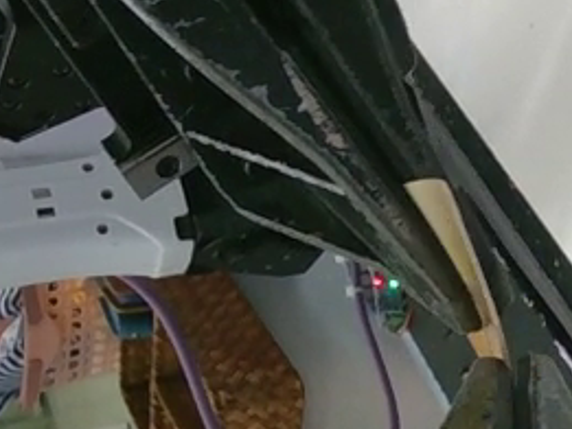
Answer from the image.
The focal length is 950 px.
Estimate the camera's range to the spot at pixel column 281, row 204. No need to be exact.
about 227 mm
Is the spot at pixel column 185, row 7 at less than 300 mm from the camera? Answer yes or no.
yes
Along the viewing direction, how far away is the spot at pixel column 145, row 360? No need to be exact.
about 1003 mm
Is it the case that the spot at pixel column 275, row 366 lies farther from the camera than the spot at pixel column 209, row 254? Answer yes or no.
yes
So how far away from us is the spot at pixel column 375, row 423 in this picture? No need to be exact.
about 683 mm
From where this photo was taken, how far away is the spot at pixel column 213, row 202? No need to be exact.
about 528 mm
